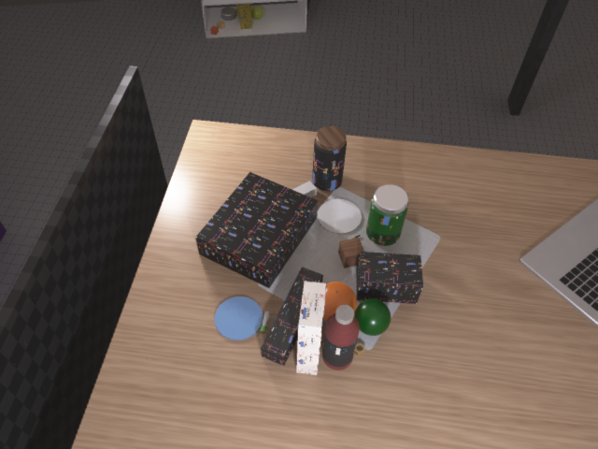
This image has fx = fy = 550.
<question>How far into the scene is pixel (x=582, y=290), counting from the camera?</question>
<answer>44.0 in</answer>
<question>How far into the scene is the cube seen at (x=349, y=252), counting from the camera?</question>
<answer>44.4 in</answer>
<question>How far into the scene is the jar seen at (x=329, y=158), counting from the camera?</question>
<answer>47.1 in</answer>
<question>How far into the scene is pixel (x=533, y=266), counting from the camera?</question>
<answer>45.4 in</answer>
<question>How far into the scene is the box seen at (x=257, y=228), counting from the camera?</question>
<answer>44.7 in</answer>
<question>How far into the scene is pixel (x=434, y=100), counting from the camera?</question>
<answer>101.4 in</answer>
